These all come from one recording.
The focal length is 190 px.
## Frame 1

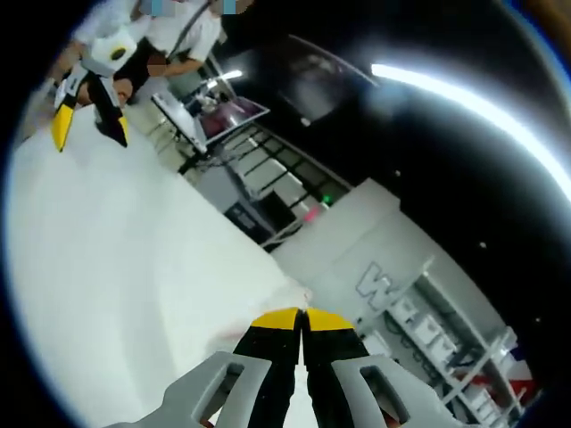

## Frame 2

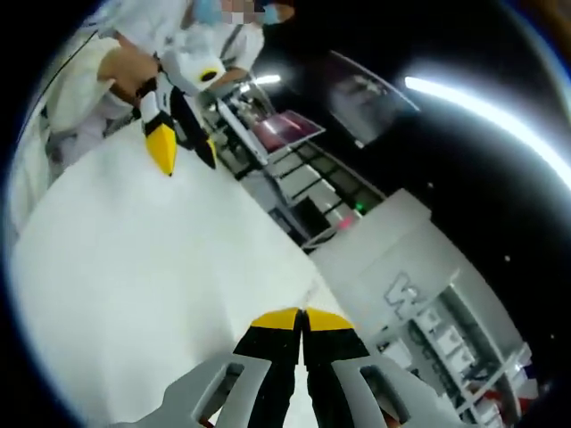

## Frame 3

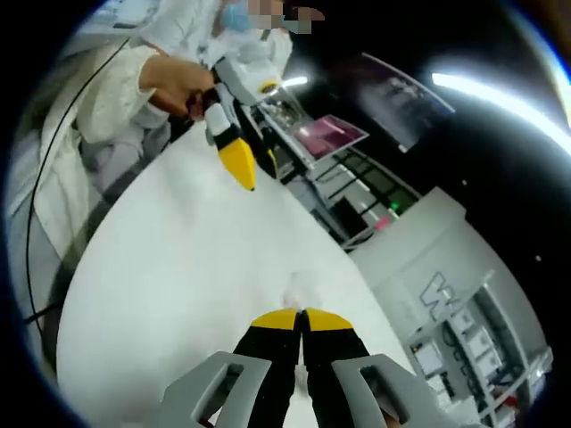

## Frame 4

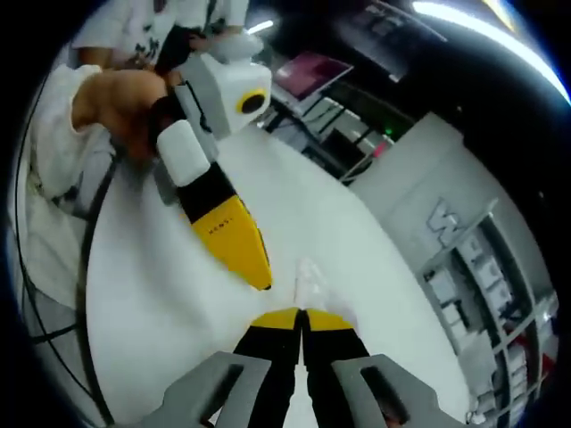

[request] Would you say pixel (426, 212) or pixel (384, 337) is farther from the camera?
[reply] pixel (426, 212)
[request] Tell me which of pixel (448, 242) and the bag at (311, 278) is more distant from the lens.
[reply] pixel (448, 242)
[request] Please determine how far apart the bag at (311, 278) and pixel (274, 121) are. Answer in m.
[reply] 0.71m
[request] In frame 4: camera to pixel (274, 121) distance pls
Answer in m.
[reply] 0.72m
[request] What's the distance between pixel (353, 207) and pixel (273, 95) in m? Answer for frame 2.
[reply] 3.97m
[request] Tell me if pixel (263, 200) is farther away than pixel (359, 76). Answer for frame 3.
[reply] no
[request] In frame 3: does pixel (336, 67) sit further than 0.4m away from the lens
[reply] yes
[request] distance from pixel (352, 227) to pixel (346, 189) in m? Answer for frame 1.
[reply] 1.51m
